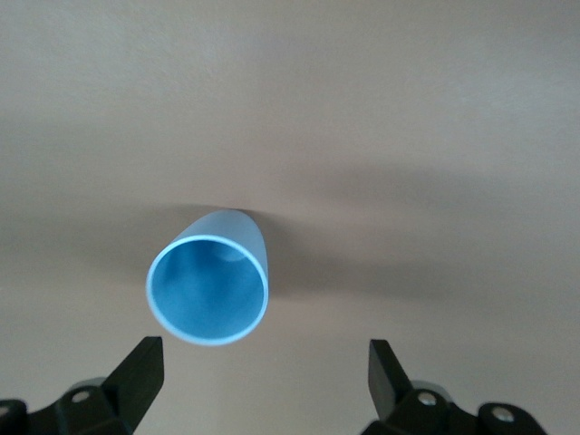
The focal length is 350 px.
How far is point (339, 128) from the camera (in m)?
0.297
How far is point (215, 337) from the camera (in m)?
0.242
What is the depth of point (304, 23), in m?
0.272
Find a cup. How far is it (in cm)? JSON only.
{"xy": [210, 284], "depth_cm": 29.6}
